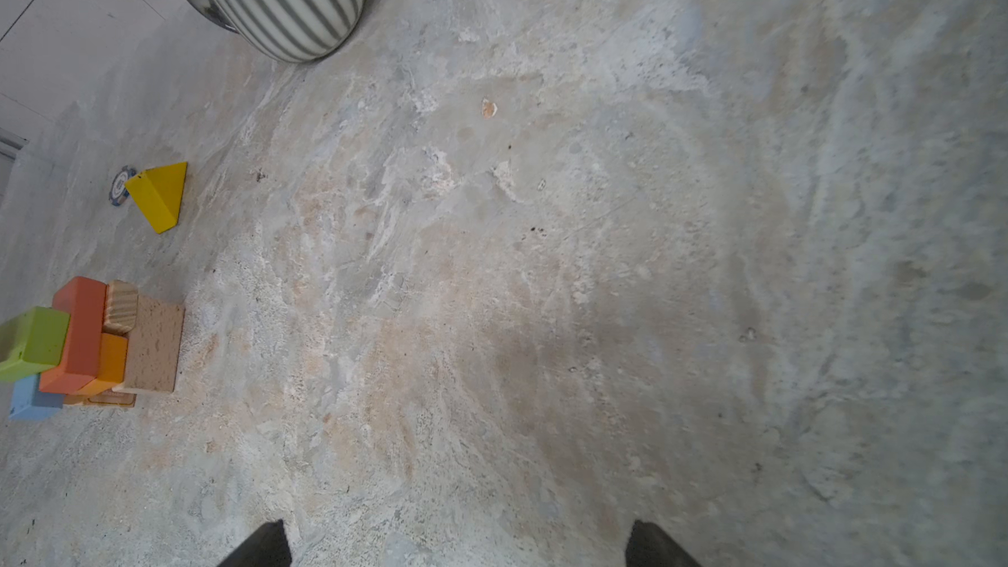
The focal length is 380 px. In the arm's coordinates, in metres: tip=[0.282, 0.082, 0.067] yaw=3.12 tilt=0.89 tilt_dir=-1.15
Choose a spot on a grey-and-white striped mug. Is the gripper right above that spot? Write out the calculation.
Grey-and-white striped mug: at (280, 5)
Going straight down, the gripper lands at: (521, 516)
Gap right in the picture ≈ -0.109 m
Gap up in the picture ≈ 0.253 m
Picture right, in the arm's axes = (cos(yaw), sin(yaw)) = (cos(3.12), sin(3.12)) = (-1.000, 0.022)
Picture up, in the arm's axes = (-sin(yaw), cos(yaw)) = (-0.022, -1.000)
Move = gap right × picture right + gap up × picture up = -0.109 × (-1.000, 0.022) + 0.253 × (-0.022, -1.000) = (0.103, -0.255) m
Goal = tip + move = (0.282, 0.082) + (0.103, -0.255) = (0.385, -0.173) m
Distance to move = √(0.103² + (-0.255)²) = 0.275 m
Lined up (within 0.02 m)? 0.275 ≥ 0.02, so no
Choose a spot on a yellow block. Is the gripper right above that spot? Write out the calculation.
Yellow block: at (159, 196)
Going straight down, the gripper lands at: (521, 516)
Gap right in the picture ≈ -0.277 m
Gap up in the picture ≈ 0.207 m
Picture right, in the arm's axes = (cos(yaw), sin(yaw)) = (cos(3.12), sin(3.12)) = (-1.000, 0.022)
Picture up, in the arm's axes = (-sin(yaw), cos(yaw)) = (-0.022, -1.000)
Move = gap right × picture right + gap up × picture up = -0.277 × (-1.000, 0.022) + 0.207 × (-0.022, -1.000) = (0.272, -0.213) m
Goal = tip + move = (0.282, 0.082) + (0.272, -0.213) = (0.554, -0.131) m
Distance to move = √(0.272² + (-0.213)²) = 0.345 m
Lined up (within 0.02 m)? 0.345 ≥ 0.02, so no
